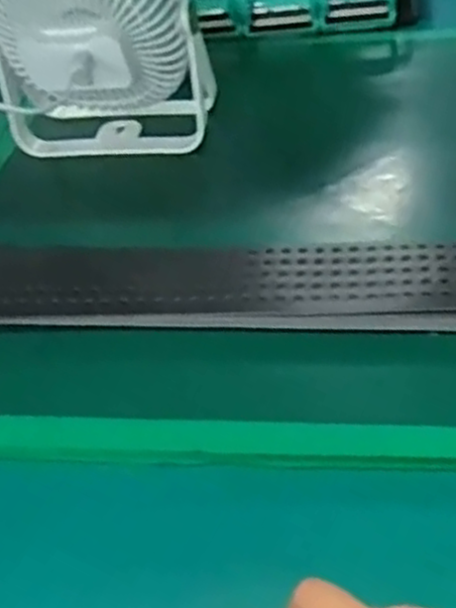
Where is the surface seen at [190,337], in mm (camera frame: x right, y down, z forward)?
(-22, 22, 482)

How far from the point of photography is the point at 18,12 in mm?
572

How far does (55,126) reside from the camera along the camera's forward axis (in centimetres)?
66.6

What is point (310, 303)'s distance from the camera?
45.9 centimetres

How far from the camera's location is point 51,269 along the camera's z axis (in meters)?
0.527

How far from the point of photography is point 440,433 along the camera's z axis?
1.397 ft

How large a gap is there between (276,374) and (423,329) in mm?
95

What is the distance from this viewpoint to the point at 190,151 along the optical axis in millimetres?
634

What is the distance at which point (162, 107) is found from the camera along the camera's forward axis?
64.0 centimetres

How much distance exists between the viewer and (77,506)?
0.456m

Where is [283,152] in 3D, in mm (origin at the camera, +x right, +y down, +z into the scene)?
(59, -155, 796)

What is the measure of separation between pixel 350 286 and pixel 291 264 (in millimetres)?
47

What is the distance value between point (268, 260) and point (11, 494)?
0.217 meters

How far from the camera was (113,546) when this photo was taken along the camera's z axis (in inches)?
18.21

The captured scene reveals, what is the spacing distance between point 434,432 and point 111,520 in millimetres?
200

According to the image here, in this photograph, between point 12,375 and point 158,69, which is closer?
point 12,375

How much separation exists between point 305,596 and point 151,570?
0.163m

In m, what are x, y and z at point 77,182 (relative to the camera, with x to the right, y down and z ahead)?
(-0.107, -0.087, 0.579)

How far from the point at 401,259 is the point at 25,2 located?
310 millimetres
